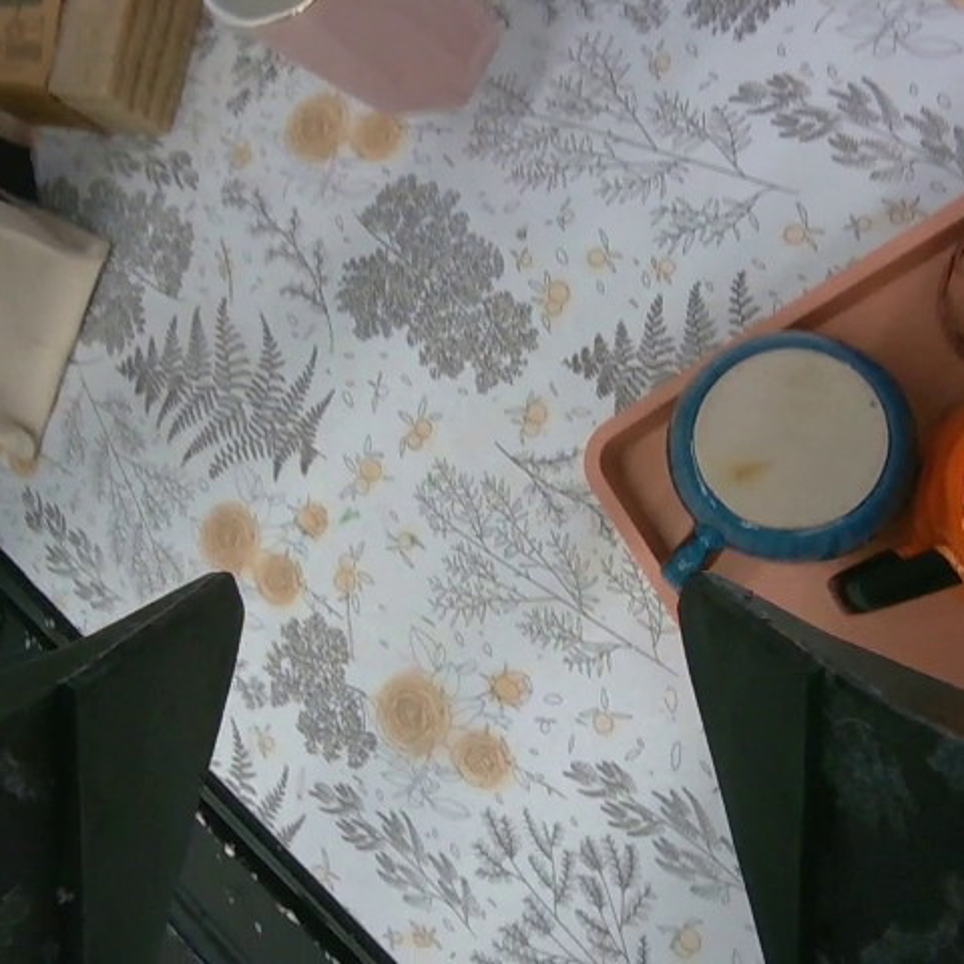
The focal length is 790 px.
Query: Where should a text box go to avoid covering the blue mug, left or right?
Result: left
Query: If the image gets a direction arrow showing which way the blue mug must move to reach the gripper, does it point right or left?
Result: left
